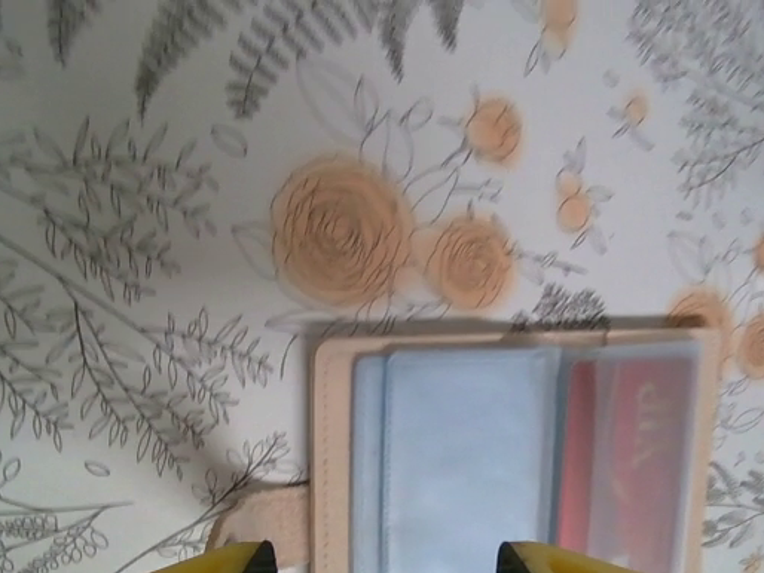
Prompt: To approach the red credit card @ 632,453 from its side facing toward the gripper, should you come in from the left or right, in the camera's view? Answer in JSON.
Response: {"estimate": "left"}

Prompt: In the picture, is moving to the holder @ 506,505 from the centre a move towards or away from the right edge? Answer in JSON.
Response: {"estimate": "towards"}

